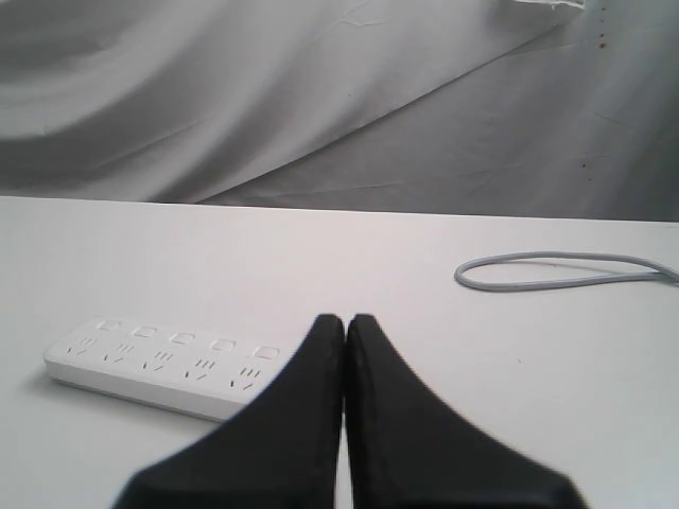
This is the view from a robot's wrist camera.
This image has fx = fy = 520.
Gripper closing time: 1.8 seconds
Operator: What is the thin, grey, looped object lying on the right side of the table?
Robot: A grey cable or cord.
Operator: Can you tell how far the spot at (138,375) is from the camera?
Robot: 16.0 inches
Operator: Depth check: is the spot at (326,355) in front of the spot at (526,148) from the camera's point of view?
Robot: Yes
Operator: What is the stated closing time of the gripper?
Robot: The stated closing time of the gripper is 1.8 seconds.
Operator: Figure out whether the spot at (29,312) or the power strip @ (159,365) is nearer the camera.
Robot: The power strip @ (159,365)
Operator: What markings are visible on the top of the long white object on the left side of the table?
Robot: It has a row of small rectangular outlines alongside groups of small dark slits.
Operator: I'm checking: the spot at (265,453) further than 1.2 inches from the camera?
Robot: Yes
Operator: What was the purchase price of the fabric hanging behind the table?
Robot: The photo does not show what the fabric cost, so I cannot tell.
